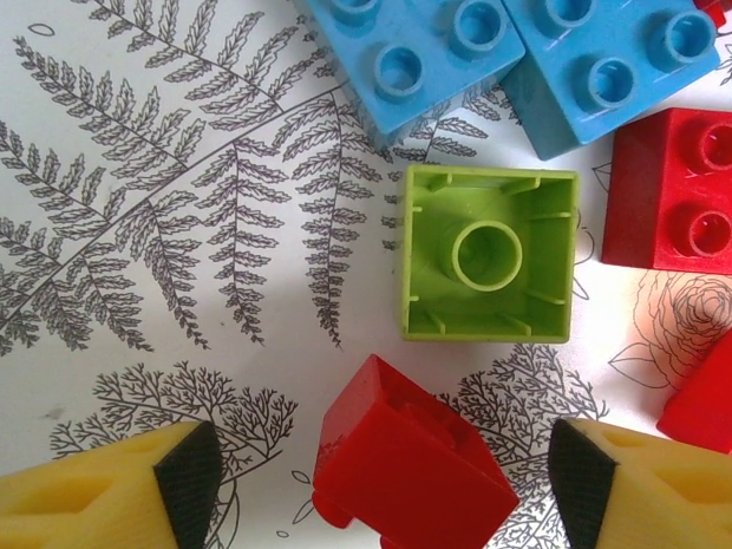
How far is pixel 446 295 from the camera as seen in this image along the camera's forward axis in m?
0.10

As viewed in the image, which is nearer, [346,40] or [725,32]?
[346,40]

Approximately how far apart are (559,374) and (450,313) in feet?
0.11

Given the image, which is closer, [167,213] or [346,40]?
[346,40]

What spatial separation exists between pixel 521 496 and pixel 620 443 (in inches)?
1.69

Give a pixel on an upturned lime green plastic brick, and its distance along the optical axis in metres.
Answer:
[489,252], 0.096 metres

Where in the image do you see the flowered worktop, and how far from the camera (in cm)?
(170,226), 10.4 cm

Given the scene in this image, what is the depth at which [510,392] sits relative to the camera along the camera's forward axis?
0.11 meters

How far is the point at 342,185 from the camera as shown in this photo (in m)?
0.10

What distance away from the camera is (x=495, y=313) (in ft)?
0.33

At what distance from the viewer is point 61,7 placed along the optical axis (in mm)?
100

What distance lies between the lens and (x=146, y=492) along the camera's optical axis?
6.8 cm

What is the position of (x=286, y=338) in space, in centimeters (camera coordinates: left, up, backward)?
(1.8, -1.5, -10.7)

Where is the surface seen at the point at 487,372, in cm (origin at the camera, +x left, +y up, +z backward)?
(-2.9, -2.3, -10.9)

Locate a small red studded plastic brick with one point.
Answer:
(412, 462)

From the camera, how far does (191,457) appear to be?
8.3 centimetres

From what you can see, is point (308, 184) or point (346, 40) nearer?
point (346, 40)

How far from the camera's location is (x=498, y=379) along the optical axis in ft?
0.36

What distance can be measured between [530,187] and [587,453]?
0.158ft

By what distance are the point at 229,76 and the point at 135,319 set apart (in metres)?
0.06
